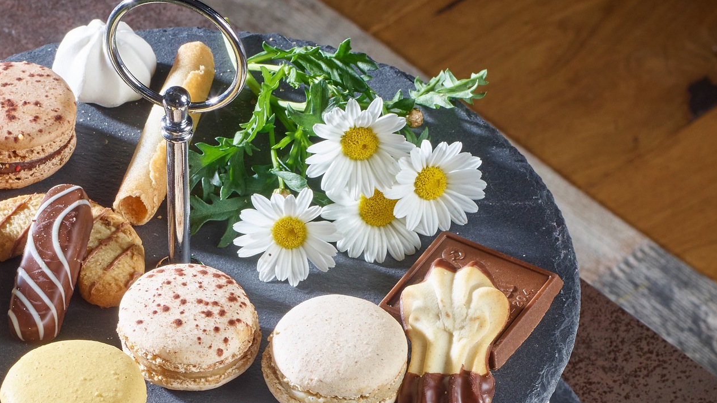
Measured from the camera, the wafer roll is 70.4 cm away.
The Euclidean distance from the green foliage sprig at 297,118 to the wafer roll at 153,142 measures 4.8 cm.
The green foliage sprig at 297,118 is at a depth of 69.5 cm.
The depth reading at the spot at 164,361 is 64.2 cm.
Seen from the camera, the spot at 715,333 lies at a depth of 87.8 cm.
